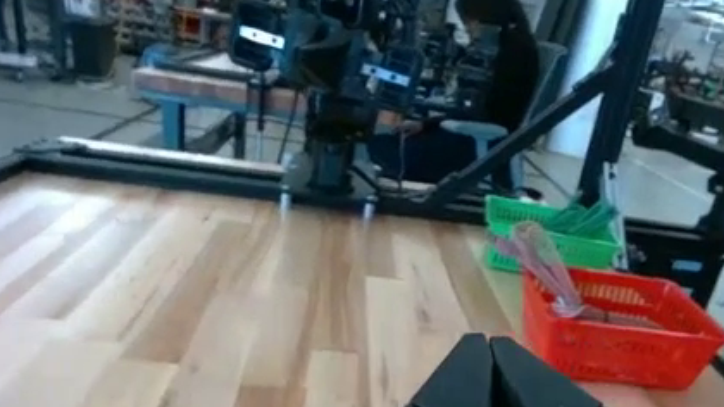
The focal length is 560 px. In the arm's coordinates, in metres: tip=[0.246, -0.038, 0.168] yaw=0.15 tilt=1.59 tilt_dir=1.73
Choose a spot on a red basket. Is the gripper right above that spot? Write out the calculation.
Red basket: pixel (649, 356)
Spot straight below the gripper: below the image
Offset right in the image ≈ 0.182 m
Offset up in the image ≈ 0.304 m
Image right, in the arm's axes = (cos(yaw), sin(yaw)) = (cos(0.15), sin(0.15)) = (0.989, 0.149)
Image up, in the arm's axes = (-sin(yaw), cos(yaw)) = (-0.149, 0.989)
Move = offset right · image right + offset up · image up = 0.182 · (0.989, 0.149) + 0.304 · (-0.149, 0.989) = (0.135, 0.328) m
Goal = tip + move = (0.246, -0.038) + (0.135, 0.328) = (0.381, 0.290) m
Length of the move = √(0.135² + 0.328²) = 0.355 m
Lined up (within 0.02 m)? 0.355 ≥ 0.02, so no
